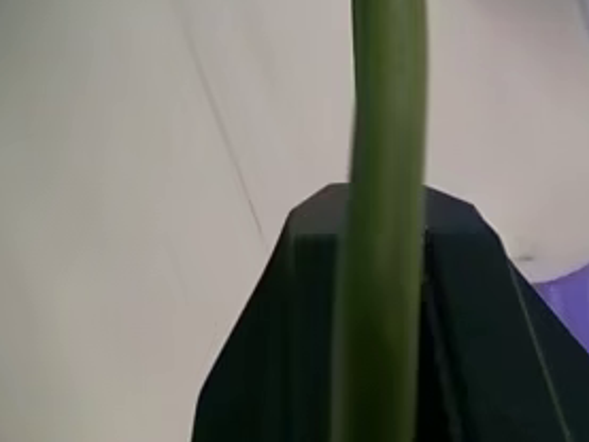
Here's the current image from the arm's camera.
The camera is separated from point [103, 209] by 9.9 in.
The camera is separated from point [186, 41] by 11.3 in.
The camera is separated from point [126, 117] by 10.3 in.
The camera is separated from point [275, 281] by 2.8 in.
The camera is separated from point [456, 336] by 2.6 in.
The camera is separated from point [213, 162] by 11.5 in.
